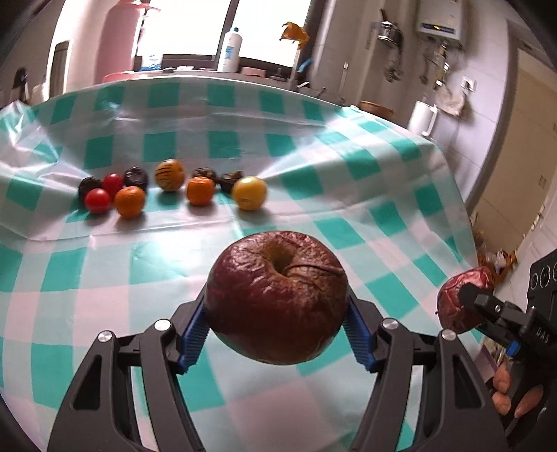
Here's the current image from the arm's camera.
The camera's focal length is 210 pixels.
**What is the distance between the camera and the spot at pixel (220, 70)?
1. 31.3 inches
2. 19.1 inches**
1

**what is distance between the spot at pixel (344, 238) and the spot at pixel (348, 353)
1. 3.9 inches
2. 6.3 inches
3. 10.0 inches**
2

**What is the true 3D distance from the spot at pixel (160, 87) to the spot at pixel (374, 254)?
1. 37.8 inches
2. 18.0 inches**
2

**Can you tell me whether the spot at pixel (160, 87) or the spot at pixel (348, 353) is closer to the camera?
1. the spot at pixel (348, 353)
2. the spot at pixel (160, 87)**
1

**Estimate the true distance between the spot at pixel (345, 311) and the spot at pixel (220, 70).
1. 26.5 inches
2. 71.5 inches
3. 43.5 inches**
3

